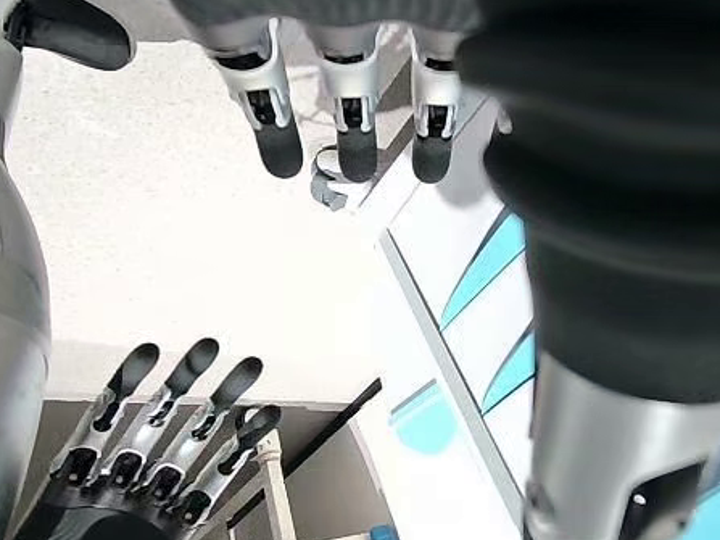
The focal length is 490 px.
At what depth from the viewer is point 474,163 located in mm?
617

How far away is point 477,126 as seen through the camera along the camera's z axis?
0.630 meters

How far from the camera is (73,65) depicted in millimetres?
687

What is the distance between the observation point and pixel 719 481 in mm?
332
